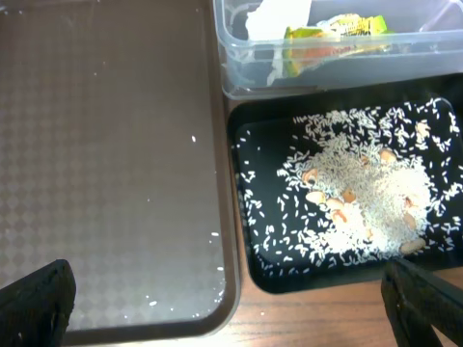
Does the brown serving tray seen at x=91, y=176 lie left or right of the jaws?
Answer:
left
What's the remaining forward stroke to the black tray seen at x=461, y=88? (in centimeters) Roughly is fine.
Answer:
27 cm
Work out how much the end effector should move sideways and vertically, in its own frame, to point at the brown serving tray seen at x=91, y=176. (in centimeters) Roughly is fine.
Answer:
14 cm to the left; 8 cm down
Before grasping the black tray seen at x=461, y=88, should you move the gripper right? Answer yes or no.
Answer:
yes
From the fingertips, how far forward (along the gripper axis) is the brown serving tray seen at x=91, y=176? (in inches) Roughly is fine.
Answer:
9 in
